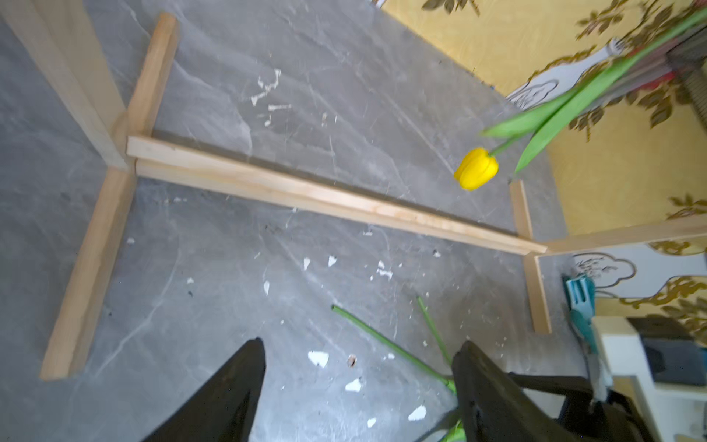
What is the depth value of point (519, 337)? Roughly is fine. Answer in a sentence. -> Looking through the camera, point (519, 337) is about 41 cm away.
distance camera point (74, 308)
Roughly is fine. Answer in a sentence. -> The estimated depth of point (74, 308) from the camera is 15 cm.
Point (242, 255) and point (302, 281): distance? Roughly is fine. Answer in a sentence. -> Measured point to point, point (242, 255) and point (302, 281) are 6 cm apart.
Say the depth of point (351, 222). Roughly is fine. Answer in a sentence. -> Seen from the camera, point (351, 222) lies at a depth of 29 cm.
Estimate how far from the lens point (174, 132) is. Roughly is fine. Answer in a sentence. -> The camera depth at point (174, 132) is 22 cm.
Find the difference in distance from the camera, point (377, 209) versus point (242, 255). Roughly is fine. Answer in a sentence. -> With point (242, 255) set to zero depth, point (377, 209) sits at 4 cm.
